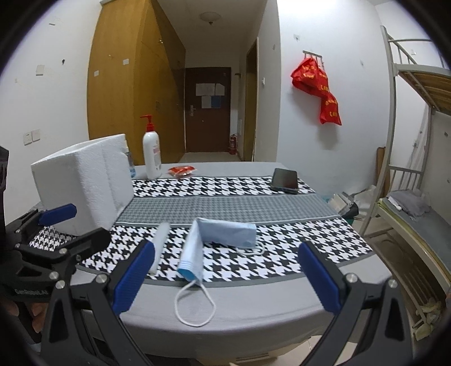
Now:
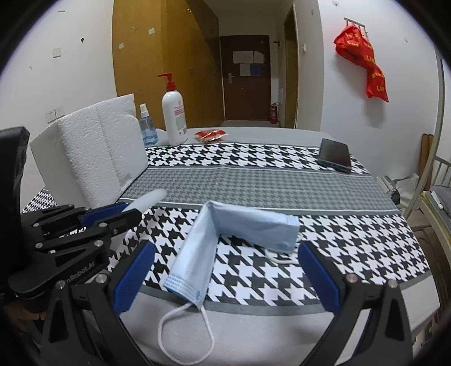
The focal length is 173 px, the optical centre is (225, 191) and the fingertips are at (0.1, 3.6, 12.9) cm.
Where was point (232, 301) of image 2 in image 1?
[220, 280]
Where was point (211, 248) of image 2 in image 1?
[201, 249]
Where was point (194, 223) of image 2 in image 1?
[188, 232]
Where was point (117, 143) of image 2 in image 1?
[114, 176]
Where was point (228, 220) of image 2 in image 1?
[211, 229]
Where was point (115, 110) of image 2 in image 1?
[113, 148]
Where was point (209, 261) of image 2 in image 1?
[201, 257]
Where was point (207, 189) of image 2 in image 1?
[187, 214]
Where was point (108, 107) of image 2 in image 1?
[108, 145]
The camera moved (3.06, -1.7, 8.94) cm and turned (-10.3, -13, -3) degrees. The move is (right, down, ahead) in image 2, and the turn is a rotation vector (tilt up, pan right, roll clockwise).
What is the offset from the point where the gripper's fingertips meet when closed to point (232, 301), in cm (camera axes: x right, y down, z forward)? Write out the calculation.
Match in image 1: (220, 280)
Lens distortion: too large to triangulate
Depth by eye ≈ 12.6 cm
Right of the camera ≈ 0.5 cm
Down from the camera ≈ 9.4 cm
Offset = (right, down, depth) − fingertips = (0.5, 9.4, 12.6) − (0.1, 3.6, 12.9) = (0.4, 5.8, -0.3) cm
Between the fingers? no
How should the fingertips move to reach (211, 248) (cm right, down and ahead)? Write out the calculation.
Match in image 1: (201, 249)
Lens distortion: small
With the camera's turn undone = (201, 249) rotated by (10.3, 13, 3) degrees = (239, 215)
Disparity in y = 215 − 248 = -33 px
Pixels from centre = 215 − 191 = 24 px
Depth = (focal length × move down − pixels from centre × move ahead) / disparity = (173 × (-1.7) − 24 × 8.94) / (-33) = (-294.1 − 214.56) / (-33) = -508.66 / (-33) = 15.4 cm
Right of the camera ≈ -1.3 cm
Down from the camera ≈ 5.3 cm
Offset = (right, down, depth) − fingertips = (-1.3, 5.3, 15.4) − (0.1, 3.6, 12.9) = (-1.4, 1.7, 2.5) cm
Between the fingers? no
